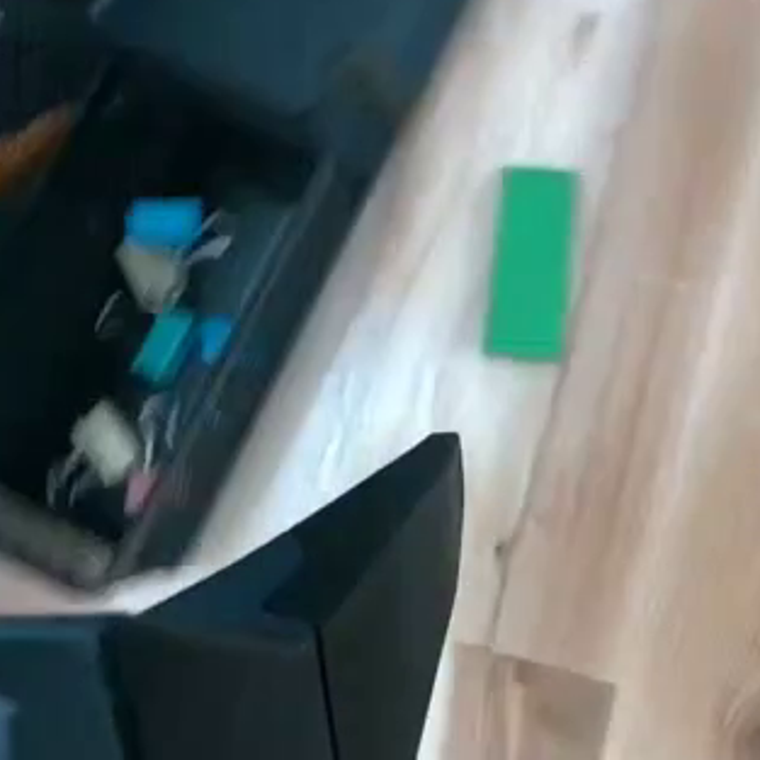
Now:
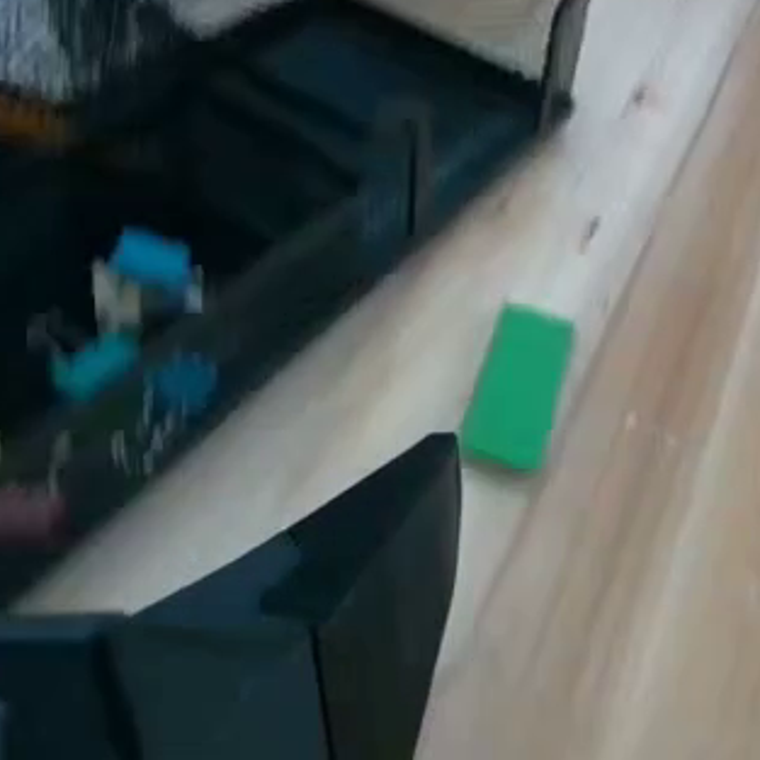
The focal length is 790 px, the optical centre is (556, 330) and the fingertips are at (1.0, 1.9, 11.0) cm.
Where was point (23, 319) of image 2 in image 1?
[92, 313]
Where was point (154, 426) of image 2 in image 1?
[233, 398]
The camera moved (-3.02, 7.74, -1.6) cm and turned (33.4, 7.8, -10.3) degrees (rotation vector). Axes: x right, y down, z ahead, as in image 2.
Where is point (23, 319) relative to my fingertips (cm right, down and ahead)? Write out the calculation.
Match in image 1: (92, 313)
Lens distortion: small
Corrected for the turn = (92, 313) rotated by (-33.4, -7.8, 10.3) degrees = (-189, 723)
Shift in y = 723 - 319 = 404 px
Pixels from centre = 723 - 330 = 393 px
Depth = (focal length × move down - pixels from centre × move ahead) / shift = (790 × 7.74 - 393 × (-1.6)) / 404 = (6114.6 - (-628.8)) / 404 = 6743.4 / 404 = 16.7 cm
Right of the camera = (x - centre x) × depth / focal length = (23 - 556) × 16.7 / 790 = -11.3 cm
Down from the camera = (y - centre y) × depth / focal length = (319 - 330) × 16.7 / 790 = -0.2 cm
From the fingertips = (right, down, depth) - fingertips = (-11.3, -0.2, 16.7) - (1.0, 1.9, 11.0) = (-12.3, -2.1, 5.7) cm
Between the fingers? no
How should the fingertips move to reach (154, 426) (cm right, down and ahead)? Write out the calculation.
Match in image 1: (233, 398)
Lens distortion: small
Corrected for the turn = (233, 398) rotated by (-33.4, -7.8, 10.3) degrees = (-66, 880)
Shift in y = 880 - 426 = 454 px
Pixels from centre = 880 - 330 = 550 px
Depth = (focal length × move down - pixels from centre × move ahead) / shift = (790 × 7.74 - 550 × (-1.6)) / 454 = (6114.6 - (-880)) / 454 = 6994.6 / 454 = 15.4 cm
Right of the camera = (x - centre x) × depth / focal length = (154 - 556) × 15.4 / 790 = -7.8 cm
Down from the camera = (y - centre y) × depth / focal length = (426 - 330) × 15.4 / 790 = 1.9 cm
From the fingertips = (right, down, depth) - fingertips = (-7.8, 1.9, 15.4) - (1.0, 1.9, 11.0) = (-8.8, 0.0, 4.4) cm
Between the fingers? no
